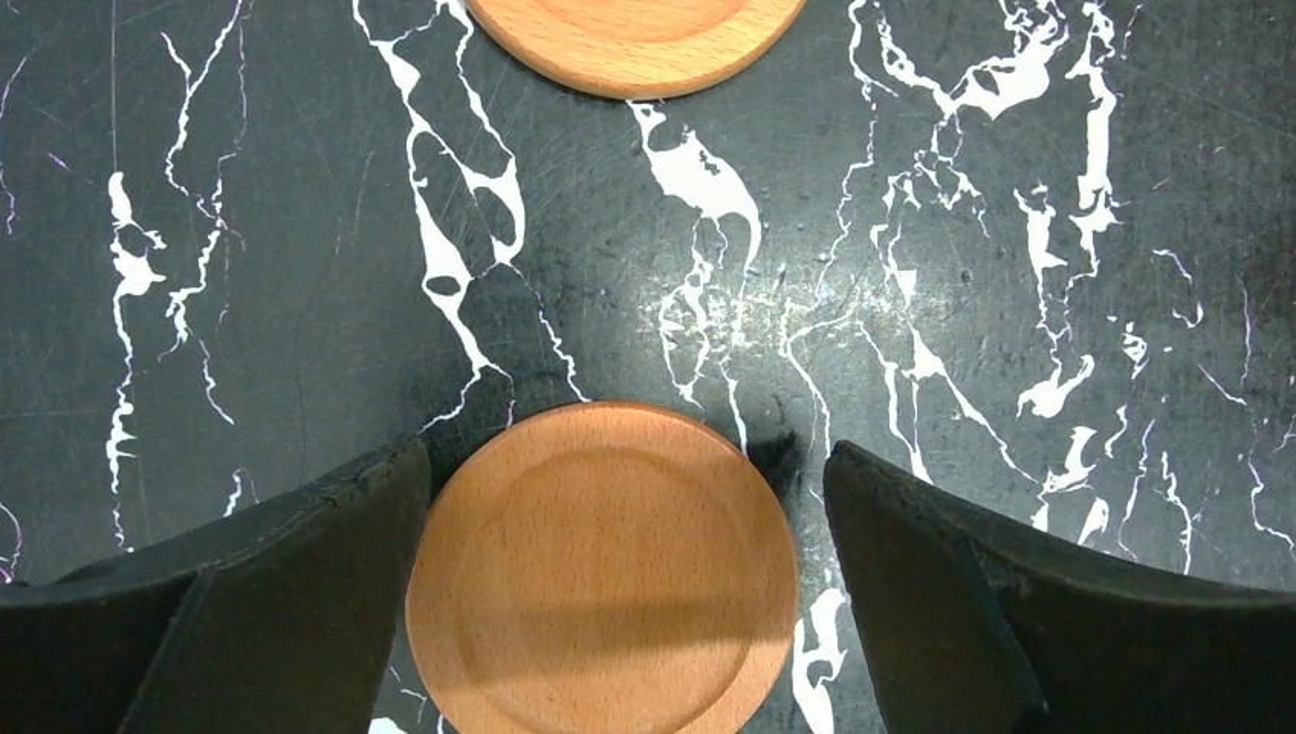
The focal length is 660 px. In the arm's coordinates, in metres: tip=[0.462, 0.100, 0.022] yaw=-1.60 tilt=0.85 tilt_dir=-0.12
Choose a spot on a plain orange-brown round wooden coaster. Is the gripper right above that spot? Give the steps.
Plain orange-brown round wooden coaster: pixel (601, 600)
Spot straight below the gripper: (625, 452)
Offset right in the image ≈ -0.006 m
Offset up in the image ≈ -0.034 m
Image right, in the arm's axes = (cos(yaw), sin(yaw)) = (cos(-1.60), sin(-1.60)) = (-0.029, -1.000)
Image up, in the arm's axes = (-sin(yaw), cos(yaw)) = (1.000, -0.029)
Move = offset right × image right + offset up × image up = -0.006 × (-0.029, -1.000) + (-0.034) × (1.000, -0.029) = (-0.034, 0.007) m
Goal = tip + move = (0.462, 0.100) + (-0.034, 0.007) = (0.428, 0.107) m
Distance to move = √((-0.034)² + 0.007²) = 0.035 m
Lined up (within 0.02 m)? 0.035 ≥ 0.02, so no
